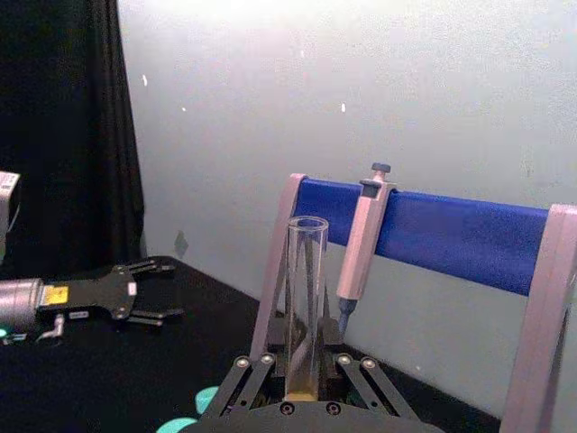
Checking pixel (356,165) against the open-topped tube at (306,290), the one with less depth is the open-topped tube at (306,290).
Looking through the camera, pixel (351,367) is about 0.13 m away.
From where the picture was taken, pixel (155,381) is about 0.46 m away.
The distance between the lens and pixel (202,304) is 0.68 m.
